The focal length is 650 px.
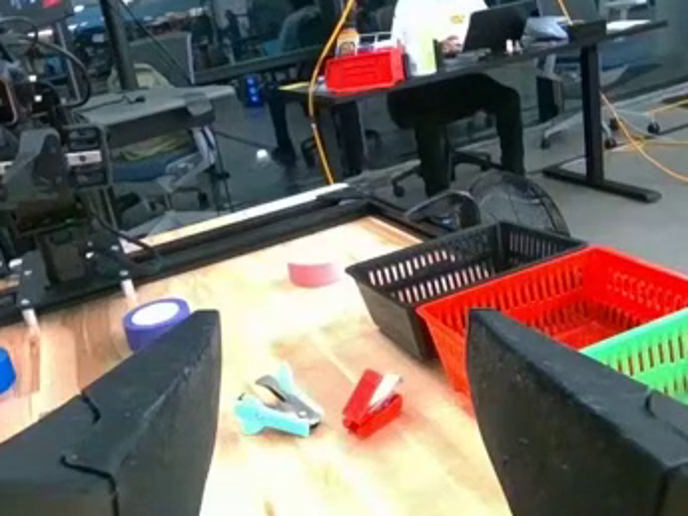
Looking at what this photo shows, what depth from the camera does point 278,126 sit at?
143.45 inches

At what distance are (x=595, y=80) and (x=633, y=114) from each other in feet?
4.461

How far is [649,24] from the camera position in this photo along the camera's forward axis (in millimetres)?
2873

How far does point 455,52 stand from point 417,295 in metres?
2.279

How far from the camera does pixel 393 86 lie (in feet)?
7.860

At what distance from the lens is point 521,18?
9.140 ft

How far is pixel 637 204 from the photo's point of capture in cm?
291.4

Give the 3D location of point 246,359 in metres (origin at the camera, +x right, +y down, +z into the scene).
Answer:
(-0.081, 0.082, 0.529)

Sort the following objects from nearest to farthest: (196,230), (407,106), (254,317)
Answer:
1. (254,317)
2. (196,230)
3. (407,106)

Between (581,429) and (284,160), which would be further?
(284,160)

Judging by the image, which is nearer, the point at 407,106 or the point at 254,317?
the point at 254,317

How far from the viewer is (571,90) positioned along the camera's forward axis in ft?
13.098

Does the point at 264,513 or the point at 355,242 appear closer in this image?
the point at 264,513

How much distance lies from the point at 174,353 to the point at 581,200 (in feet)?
10.506

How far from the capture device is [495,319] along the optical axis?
0.103 metres

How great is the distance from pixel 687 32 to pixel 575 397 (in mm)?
5464

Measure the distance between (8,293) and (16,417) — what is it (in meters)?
0.257

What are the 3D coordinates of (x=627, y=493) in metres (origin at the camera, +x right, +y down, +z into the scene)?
(0.028, 0.023, 0.068)

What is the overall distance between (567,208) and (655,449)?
3.099 m

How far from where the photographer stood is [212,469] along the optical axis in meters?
0.406

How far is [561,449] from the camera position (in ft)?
0.264

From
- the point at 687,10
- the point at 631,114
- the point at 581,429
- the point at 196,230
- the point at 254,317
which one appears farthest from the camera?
the point at 687,10

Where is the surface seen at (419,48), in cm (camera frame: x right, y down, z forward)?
(28.4, -80.6, 248.3)
